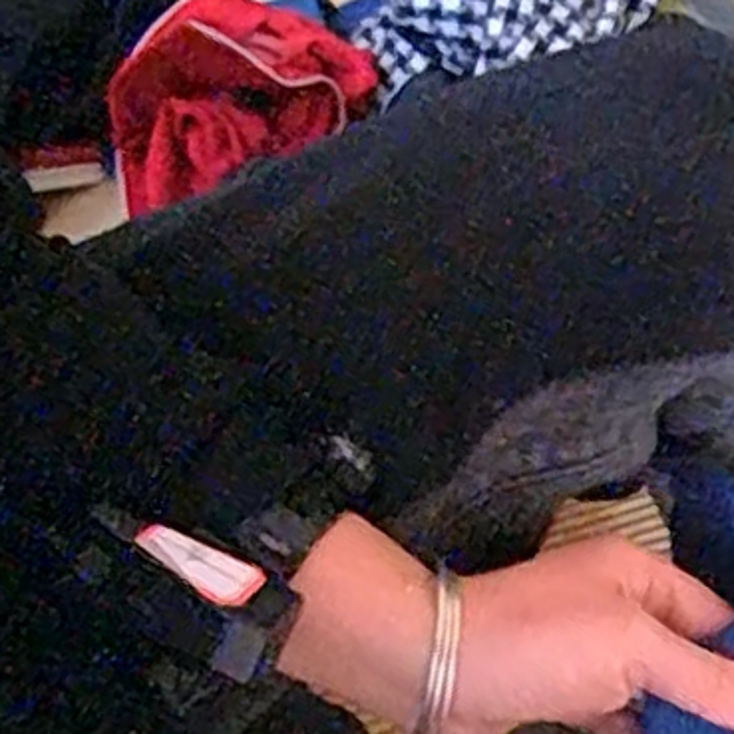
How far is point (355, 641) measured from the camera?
0.374 metres

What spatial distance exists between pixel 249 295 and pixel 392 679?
0.474ft

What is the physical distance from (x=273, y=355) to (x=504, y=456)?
9.0cm

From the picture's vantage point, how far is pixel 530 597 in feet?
1.220

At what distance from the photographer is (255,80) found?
2.819 feet

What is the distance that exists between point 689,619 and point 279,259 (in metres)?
0.188

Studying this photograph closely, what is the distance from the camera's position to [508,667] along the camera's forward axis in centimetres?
36.6

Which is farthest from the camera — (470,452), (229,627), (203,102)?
(203,102)

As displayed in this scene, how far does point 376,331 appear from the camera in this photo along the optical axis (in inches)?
16.95

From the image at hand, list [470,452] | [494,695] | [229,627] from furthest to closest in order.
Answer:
[470,452] > [494,695] > [229,627]

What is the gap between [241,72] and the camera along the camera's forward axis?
85.8 centimetres

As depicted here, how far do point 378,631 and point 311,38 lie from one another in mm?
604

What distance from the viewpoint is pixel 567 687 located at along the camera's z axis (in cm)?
36.2

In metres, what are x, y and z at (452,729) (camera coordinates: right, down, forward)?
(0.027, 0.115, 0.376)

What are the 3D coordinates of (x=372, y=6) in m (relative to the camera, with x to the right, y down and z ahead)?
(0.005, -0.303, 1.009)

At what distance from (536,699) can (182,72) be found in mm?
613

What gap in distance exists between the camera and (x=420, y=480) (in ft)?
1.393

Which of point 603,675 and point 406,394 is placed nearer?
point 603,675

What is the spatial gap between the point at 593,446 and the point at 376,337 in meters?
0.087

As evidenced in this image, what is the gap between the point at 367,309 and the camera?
0.431 m

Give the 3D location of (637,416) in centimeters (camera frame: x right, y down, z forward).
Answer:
(9.6, 1.8, 42.3)

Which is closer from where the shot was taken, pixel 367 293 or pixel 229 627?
pixel 229 627

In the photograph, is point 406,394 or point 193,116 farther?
point 193,116
